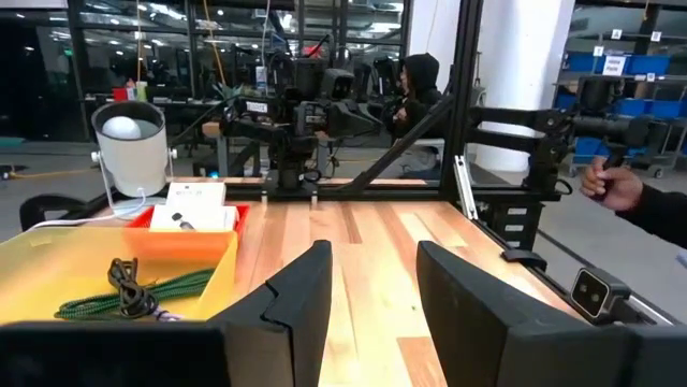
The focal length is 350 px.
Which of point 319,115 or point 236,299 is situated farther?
point 319,115

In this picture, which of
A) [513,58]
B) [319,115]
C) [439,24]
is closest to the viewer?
[319,115]

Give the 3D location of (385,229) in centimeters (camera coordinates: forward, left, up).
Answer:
(64.2, -7.3, -5.9)

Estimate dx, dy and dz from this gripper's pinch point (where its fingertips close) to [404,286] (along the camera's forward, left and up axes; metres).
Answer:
(0.352, -0.067, -0.099)

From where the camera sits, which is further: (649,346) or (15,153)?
(15,153)

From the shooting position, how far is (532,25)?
11.658 feet

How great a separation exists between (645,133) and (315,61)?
60.1 centimetres

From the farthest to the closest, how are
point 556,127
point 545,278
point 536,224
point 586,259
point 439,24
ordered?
point 439,24
point 586,259
point 536,224
point 556,127
point 545,278

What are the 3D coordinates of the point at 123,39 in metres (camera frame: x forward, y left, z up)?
(3.810, 2.463, 1.751)

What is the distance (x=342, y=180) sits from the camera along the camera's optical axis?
2.899 ft

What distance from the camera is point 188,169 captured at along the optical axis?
2.783 metres

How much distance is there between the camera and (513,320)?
2.35 inches

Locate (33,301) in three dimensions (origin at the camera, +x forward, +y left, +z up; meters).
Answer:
(0.396, 0.360, -0.120)

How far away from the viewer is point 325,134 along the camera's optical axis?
0.613m

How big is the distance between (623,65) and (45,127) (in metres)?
6.588

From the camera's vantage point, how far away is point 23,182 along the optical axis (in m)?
3.096

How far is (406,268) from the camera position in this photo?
1.672ft

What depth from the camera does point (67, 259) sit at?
44.1 centimetres

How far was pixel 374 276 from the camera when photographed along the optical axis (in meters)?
0.483

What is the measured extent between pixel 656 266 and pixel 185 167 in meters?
3.439

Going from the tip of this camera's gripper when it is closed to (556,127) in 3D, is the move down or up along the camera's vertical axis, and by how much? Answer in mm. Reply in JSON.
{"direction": "up", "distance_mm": 168}

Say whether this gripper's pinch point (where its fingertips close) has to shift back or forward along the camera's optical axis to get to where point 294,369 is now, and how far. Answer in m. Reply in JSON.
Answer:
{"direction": "back", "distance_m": 0.048}

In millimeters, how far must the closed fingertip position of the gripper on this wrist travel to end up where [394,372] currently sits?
260

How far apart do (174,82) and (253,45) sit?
990 millimetres

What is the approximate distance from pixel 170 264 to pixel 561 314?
18.99 inches

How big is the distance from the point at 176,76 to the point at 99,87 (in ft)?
2.911
